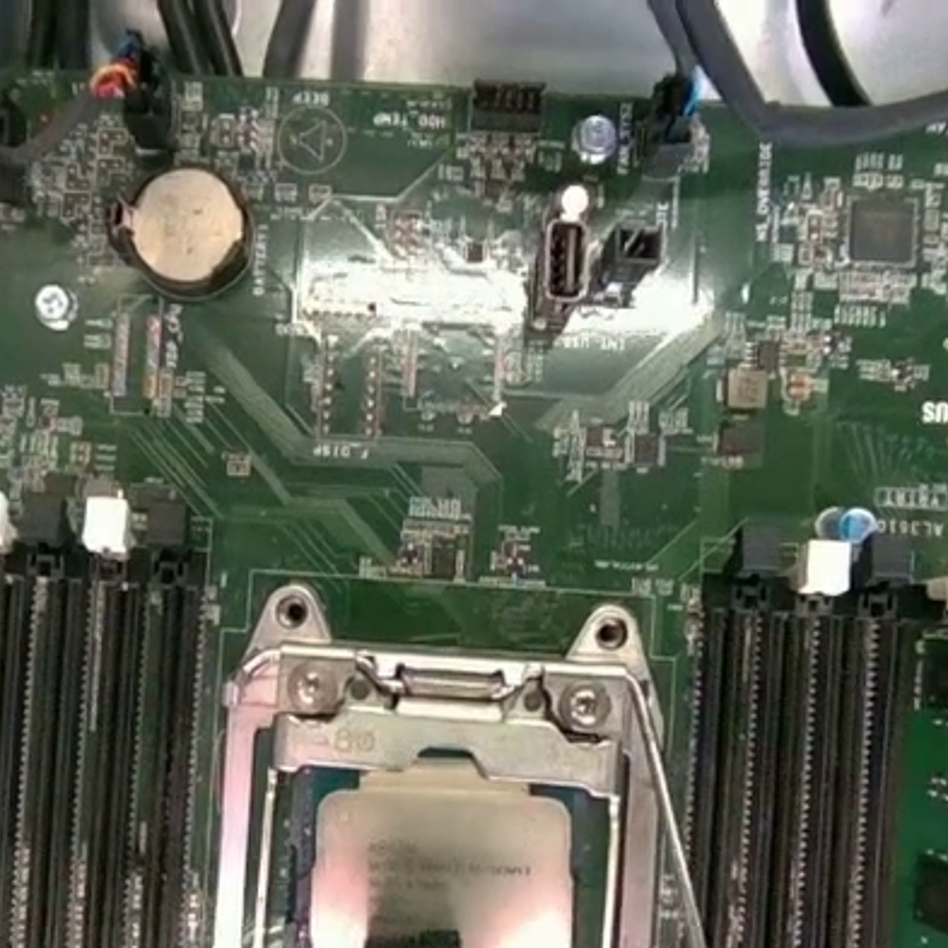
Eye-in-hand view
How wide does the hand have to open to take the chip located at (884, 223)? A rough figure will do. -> 1 centimeter
